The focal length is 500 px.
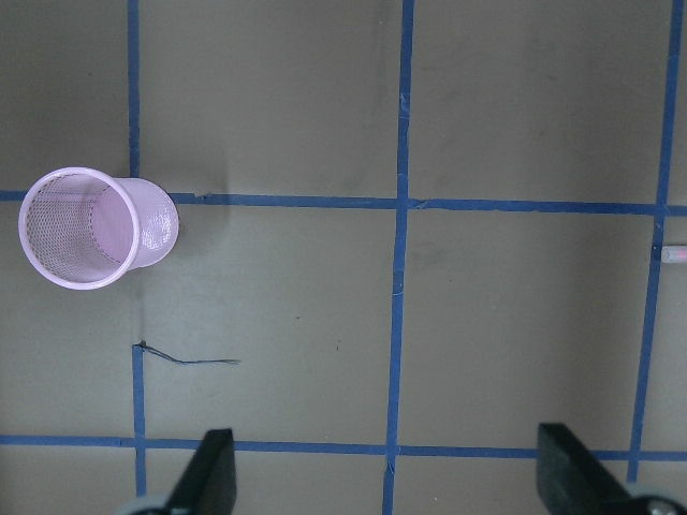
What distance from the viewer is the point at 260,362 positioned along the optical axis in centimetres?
47.9

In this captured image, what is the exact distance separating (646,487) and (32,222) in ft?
1.977

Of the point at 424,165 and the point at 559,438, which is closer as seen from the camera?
the point at 559,438

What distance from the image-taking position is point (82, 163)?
1.500 feet

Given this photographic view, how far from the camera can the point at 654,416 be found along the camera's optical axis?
48.3 cm

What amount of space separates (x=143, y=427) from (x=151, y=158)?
0.260 metres

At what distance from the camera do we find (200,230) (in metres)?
0.464

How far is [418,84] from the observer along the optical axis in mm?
448

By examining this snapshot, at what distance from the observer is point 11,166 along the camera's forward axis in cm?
45.8

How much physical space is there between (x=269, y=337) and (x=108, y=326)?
0.504 feet

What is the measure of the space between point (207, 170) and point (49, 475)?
0.344 meters

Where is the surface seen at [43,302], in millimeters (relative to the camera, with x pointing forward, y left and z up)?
(473, 287, -42)

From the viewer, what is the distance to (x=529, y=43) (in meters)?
0.443

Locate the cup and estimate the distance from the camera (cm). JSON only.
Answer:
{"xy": [91, 227], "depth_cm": 45.7}

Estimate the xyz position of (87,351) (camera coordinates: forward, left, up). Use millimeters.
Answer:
(478, 248, -90)

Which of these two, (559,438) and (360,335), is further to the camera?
(360,335)

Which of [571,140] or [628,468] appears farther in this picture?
[628,468]

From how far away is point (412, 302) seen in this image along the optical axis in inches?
18.54
